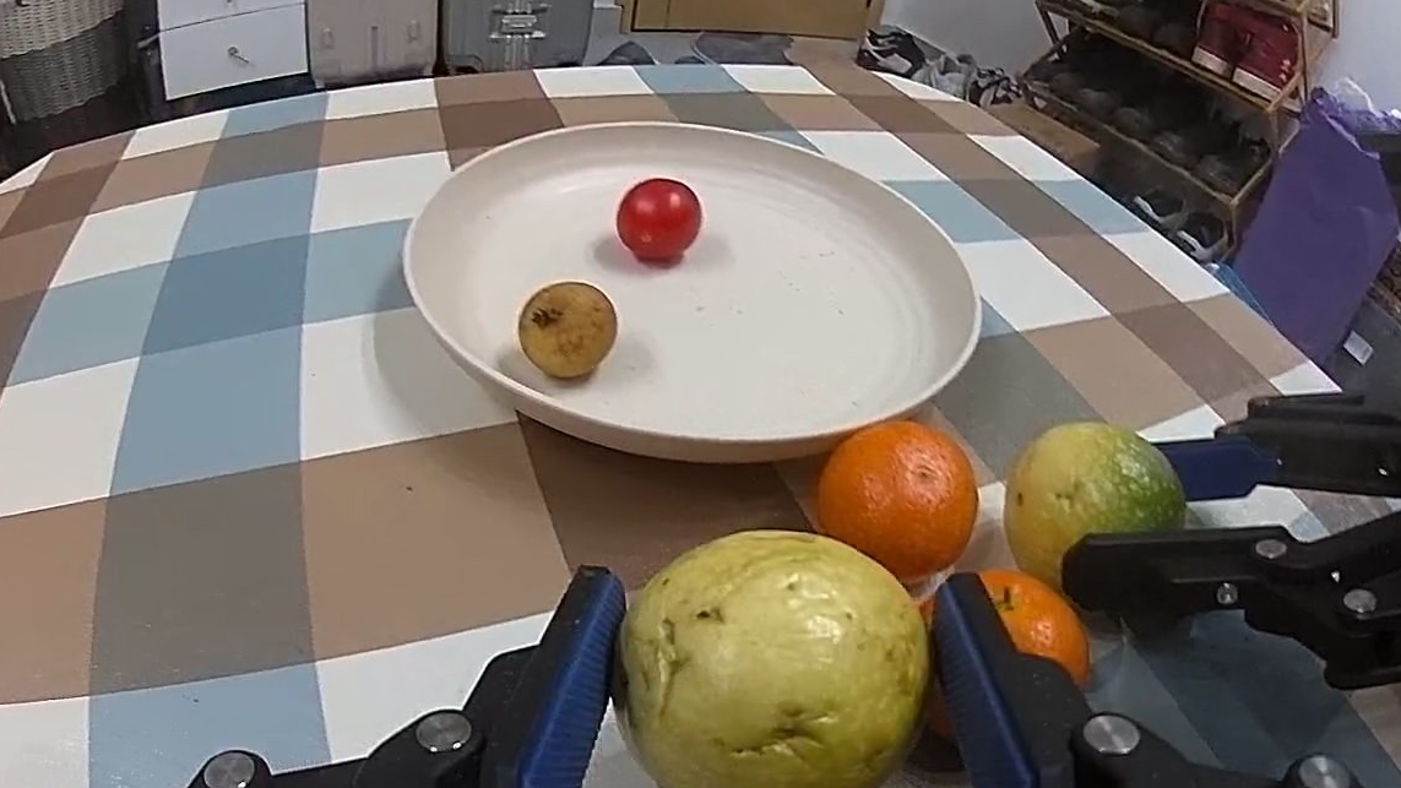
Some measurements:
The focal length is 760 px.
### in this photo, which way does the green-yellow fruit at pixel 1093,496 have to slide to end up at the small red fruit at pixel 658,217: right or left?
a: right
b: left
b: left

### To place the pale yellow fruit at pixel 775,675 at the green-yellow fruit at pixel 1093,496, which direction across the image would it travel, left or right?
a: right
b: left
a: right

### left or right: which way does the green-yellow fruit at pixel 1093,496 go to reach the small brown fruit at pixel 569,329?
a: right
b: left
b: left

